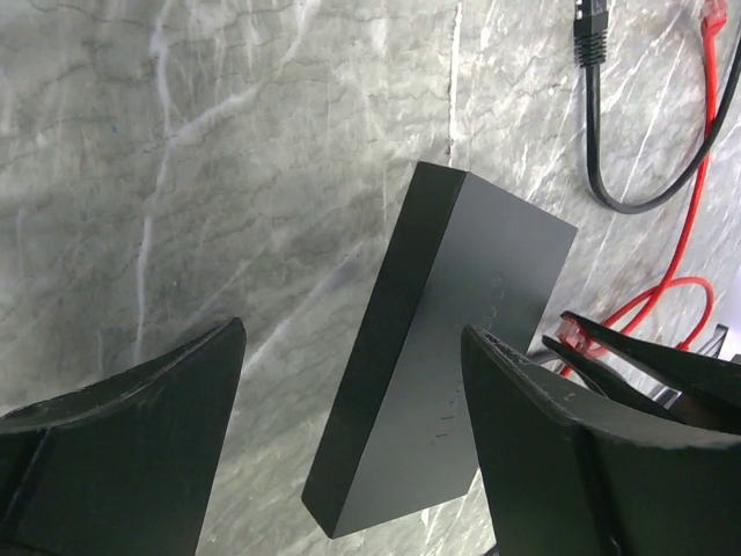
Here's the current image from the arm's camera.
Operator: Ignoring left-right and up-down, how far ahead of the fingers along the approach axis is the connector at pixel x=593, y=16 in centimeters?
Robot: ~14.1 cm
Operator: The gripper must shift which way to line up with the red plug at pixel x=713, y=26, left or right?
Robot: right
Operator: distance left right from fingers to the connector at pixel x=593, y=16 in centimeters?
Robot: right: 10.5 cm
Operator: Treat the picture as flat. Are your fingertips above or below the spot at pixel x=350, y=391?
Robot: above
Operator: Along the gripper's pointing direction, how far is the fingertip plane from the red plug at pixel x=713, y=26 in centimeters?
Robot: ~23.9 cm
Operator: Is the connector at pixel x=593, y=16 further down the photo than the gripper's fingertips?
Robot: no
